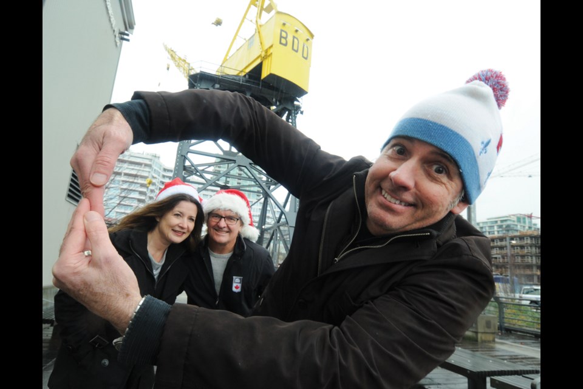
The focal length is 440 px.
> Can you tell how far the spot at pixel (x=94, y=160) is from the camera?
a) 71cm
b) 50cm
a
> I'm trying to tell which is farther from the camera, the man with glasses near (x=229, y=257) or the spot at pixel (x=77, y=251).
a) the spot at pixel (x=77, y=251)
b) the man with glasses near (x=229, y=257)
b
> Find the distance between the spot at pixel (x=429, y=328) and the camera.
a) 31cm
b) 49cm
c) 78cm
d) 19cm
c
